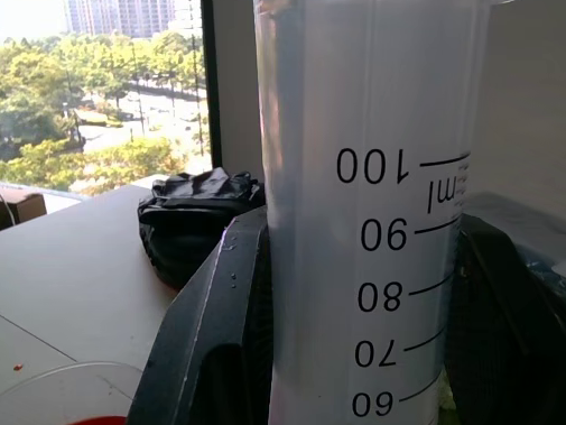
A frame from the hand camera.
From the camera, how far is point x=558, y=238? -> Estimated at 45.8 cm.
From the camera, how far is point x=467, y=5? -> Estimated at 6.1 cm.
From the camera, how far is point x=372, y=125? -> Estimated at 6.2 cm.
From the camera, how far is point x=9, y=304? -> Estimated at 49.2 cm.
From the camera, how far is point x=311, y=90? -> Estimated at 6.4 cm.
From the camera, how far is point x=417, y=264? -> Estimated at 7.0 cm.
